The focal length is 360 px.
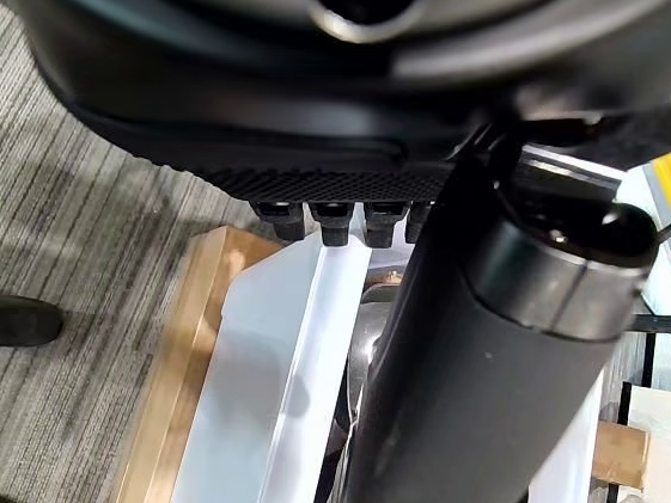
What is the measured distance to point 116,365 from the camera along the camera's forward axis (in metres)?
0.566

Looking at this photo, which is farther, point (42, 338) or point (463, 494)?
point (42, 338)

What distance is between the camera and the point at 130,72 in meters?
0.055

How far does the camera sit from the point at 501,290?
63mm

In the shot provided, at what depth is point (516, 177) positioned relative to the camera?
0.196 feet

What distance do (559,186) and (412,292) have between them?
0.114ft

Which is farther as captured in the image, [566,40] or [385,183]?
[385,183]

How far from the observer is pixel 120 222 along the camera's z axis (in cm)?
57.6

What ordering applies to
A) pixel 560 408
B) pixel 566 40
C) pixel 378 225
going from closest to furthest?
1. pixel 566 40
2. pixel 560 408
3. pixel 378 225

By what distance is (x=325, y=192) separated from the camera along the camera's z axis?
93 millimetres

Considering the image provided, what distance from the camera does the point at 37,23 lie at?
0.168ft

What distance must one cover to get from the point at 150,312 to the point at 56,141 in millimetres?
270

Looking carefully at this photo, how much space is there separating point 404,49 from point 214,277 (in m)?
0.501

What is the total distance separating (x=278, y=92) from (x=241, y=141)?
1.2cm

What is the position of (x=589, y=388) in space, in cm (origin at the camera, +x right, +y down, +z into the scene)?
(5.3, 2.9, 7.1)

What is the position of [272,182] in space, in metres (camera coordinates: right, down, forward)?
(-0.015, -0.016, 0.089)

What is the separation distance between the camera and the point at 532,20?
0.141 ft

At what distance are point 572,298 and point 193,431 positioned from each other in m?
0.520

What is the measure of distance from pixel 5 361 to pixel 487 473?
634mm

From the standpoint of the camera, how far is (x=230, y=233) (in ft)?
1.694

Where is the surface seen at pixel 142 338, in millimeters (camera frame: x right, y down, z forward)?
(-300, 138, 587)

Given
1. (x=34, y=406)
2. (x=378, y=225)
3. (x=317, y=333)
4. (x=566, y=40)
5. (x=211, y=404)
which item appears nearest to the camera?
(x=566, y=40)

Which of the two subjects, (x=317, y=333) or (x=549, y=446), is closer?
(x=549, y=446)
